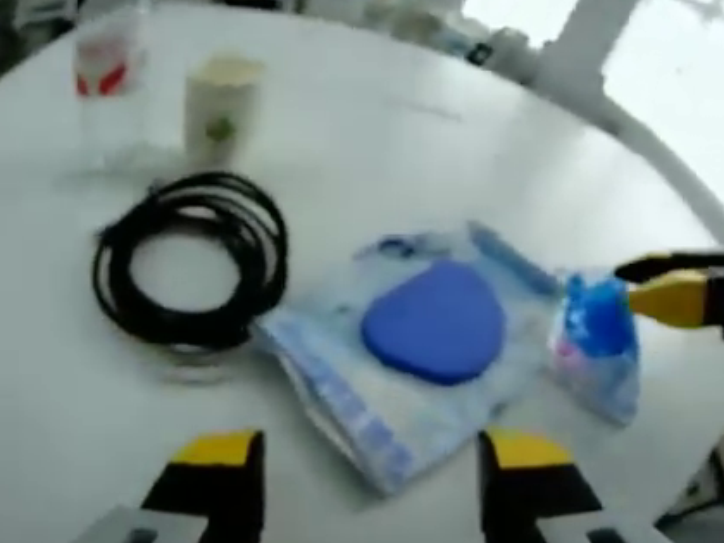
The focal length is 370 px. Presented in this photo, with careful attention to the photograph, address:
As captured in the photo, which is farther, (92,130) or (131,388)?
(92,130)

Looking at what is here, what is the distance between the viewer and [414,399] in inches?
6.68

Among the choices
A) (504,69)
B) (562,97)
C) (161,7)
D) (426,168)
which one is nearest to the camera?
(426,168)

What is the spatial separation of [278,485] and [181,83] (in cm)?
41.2

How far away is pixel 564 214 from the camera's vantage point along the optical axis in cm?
41.4

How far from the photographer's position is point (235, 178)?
202 millimetres

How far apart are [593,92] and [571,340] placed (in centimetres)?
164.3

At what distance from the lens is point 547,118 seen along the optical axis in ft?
2.893

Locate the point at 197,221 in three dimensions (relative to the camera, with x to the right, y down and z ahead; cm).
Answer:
(-9.8, -3.0, 20.3)

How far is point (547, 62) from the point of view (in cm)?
118.4

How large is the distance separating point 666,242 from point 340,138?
703mm

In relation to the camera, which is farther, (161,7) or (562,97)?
(562,97)

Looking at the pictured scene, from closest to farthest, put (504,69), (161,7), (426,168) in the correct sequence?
(426,168) → (161,7) → (504,69)

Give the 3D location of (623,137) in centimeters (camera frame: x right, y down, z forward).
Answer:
(178.4, -94.0, 192.3)

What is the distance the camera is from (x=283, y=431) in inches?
5.78

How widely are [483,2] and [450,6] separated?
0.598 metres

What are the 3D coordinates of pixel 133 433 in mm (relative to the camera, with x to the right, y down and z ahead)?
(-97, 67, 122)

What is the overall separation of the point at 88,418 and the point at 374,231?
8.36 inches

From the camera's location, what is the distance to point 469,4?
3.375 m

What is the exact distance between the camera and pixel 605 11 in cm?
180.0

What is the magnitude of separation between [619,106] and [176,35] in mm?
2649

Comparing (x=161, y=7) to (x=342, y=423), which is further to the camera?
(x=161, y=7)

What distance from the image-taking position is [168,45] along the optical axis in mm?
437
